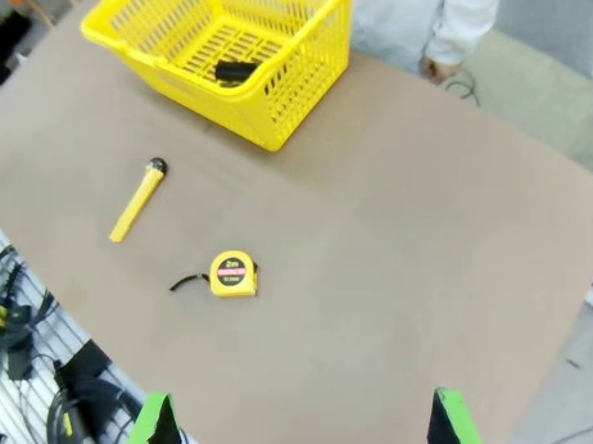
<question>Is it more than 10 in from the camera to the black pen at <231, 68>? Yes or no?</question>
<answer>Yes</answer>
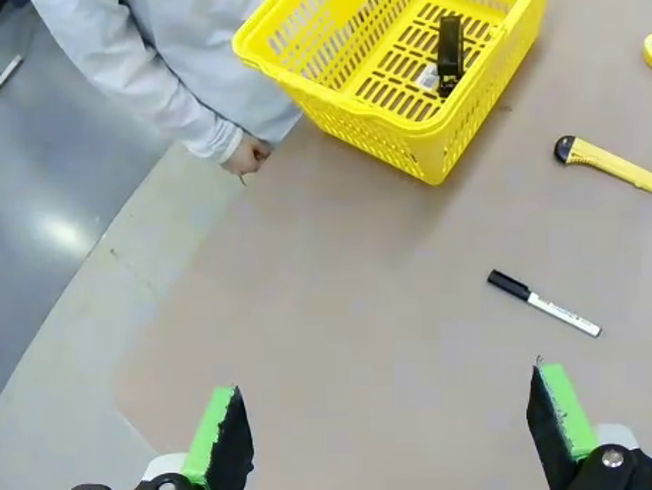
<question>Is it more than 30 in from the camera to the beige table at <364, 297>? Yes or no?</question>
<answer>No</answer>
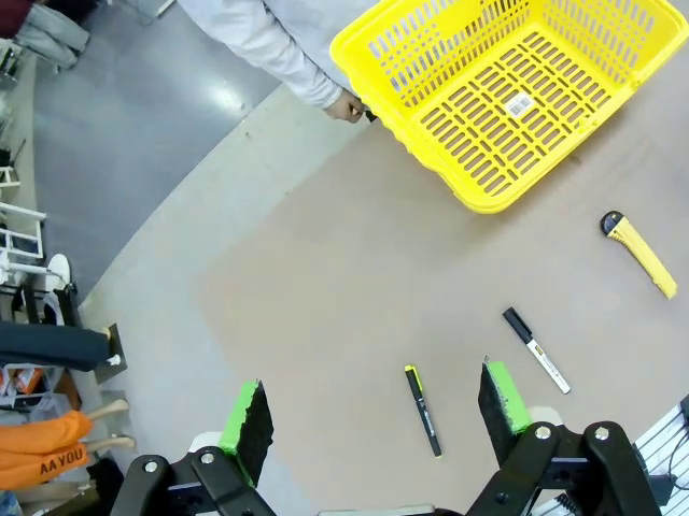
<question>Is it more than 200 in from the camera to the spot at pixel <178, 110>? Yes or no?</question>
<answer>No</answer>
